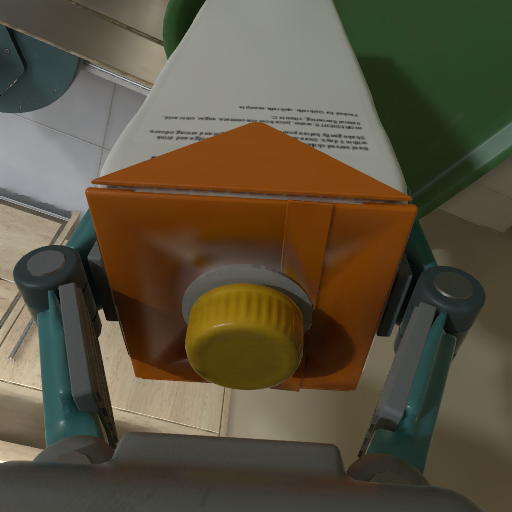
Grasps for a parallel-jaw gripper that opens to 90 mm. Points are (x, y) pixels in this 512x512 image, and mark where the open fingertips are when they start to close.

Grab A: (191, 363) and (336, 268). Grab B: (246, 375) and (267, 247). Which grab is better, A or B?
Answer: B

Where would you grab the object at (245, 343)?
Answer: [[246, 209], [252, 392]]

